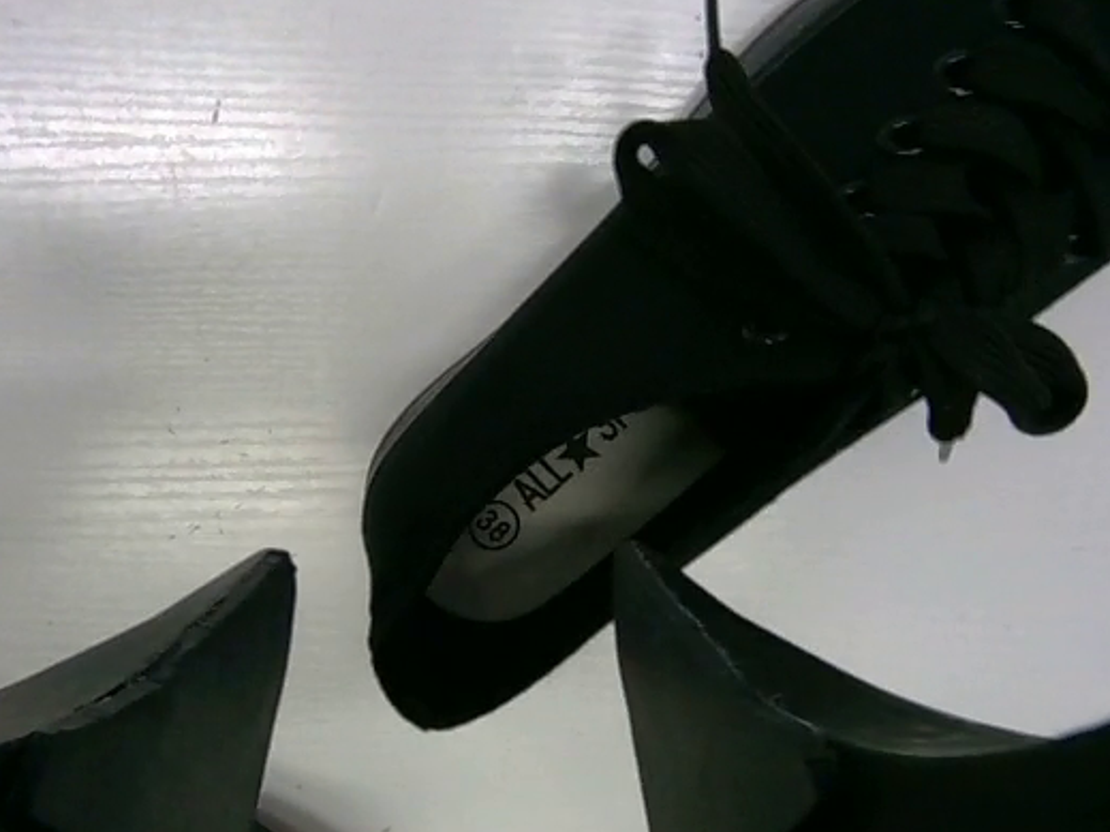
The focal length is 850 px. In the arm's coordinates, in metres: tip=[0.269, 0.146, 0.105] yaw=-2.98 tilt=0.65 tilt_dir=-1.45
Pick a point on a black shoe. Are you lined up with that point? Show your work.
Black shoe: pixel (841, 247)
Where the gripper would land if it went straight down: (452, 520)
Gap right in the image ≈ 0.070 m
Gap up in the image ≈ 0.054 m
Image right, in the arm's axes = (cos(yaw), sin(yaw)) = (cos(-2.98), sin(-2.98)) = (-0.987, -0.161)
Image up, in the arm's axes = (-sin(yaw), cos(yaw)) = (0.161, -0.987)
Move = gap right × image right + gap up × image up = 0.070 × (-0.987, -0.161) + 0.054 × (0.161, -0.987) = (-0.060, -0.065) m
Goal = tip + move = (0.269, 0.146) + (-0.060, -0.065) = (0.209, 0.081) m
Length of the move = √((-0.060)² + (-0.065)²) = 0.088 m
Lined up (within 0.02 m)? 0.088 ≥ 0.02, so no
